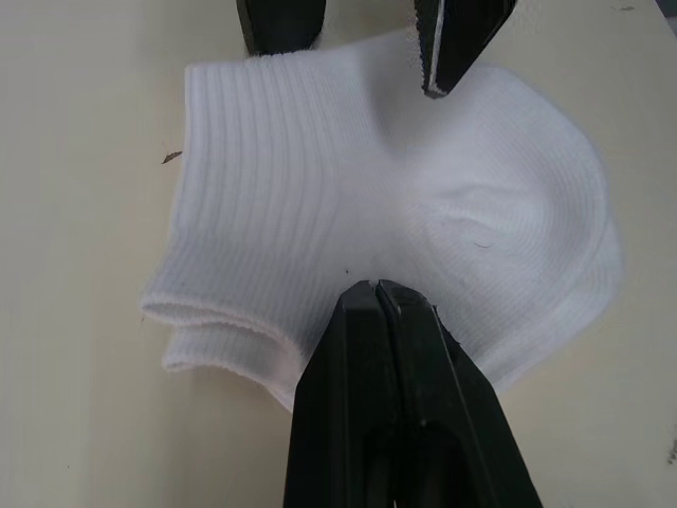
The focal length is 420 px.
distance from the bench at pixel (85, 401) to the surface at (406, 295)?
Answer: The real-world distance between the bench at pixel (85, 401) and the surface at (406, 295) is approximately 9 centimetres.
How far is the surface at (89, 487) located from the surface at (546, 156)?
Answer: Straight-line distance, the surface at (89, 487) to the surface at (546, 156): 14 centimetres.
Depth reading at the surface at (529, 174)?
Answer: Along the camera's viewing axis, the surface at (529, 174) is 11 centimetres out.
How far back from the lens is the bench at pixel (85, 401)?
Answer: The bench at pixel (85, 401) appears at a camera distance of 10 centimetres.
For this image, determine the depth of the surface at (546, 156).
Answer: From the viewpoint of this photo, the surface at (546, 156) is 11 centimetres away.
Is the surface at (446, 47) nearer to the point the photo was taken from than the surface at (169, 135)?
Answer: Yes
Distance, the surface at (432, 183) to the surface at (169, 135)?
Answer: The distance of the surface at (432, 183) from the surface at (169, 135) is about 8 centimetres.
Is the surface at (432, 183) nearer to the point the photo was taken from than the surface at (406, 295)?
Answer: No
